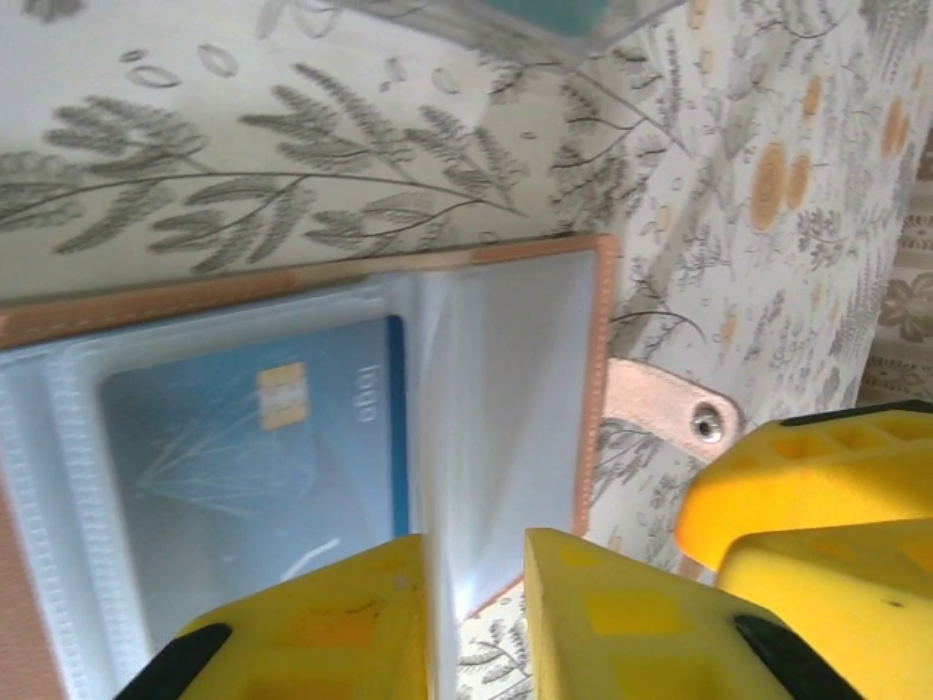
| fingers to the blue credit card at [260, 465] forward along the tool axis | 0.010 m. |
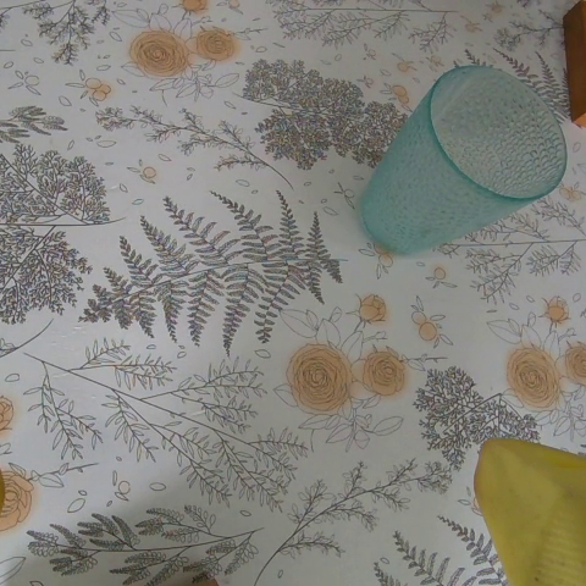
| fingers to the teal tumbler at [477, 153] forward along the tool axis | 0.211 m. |
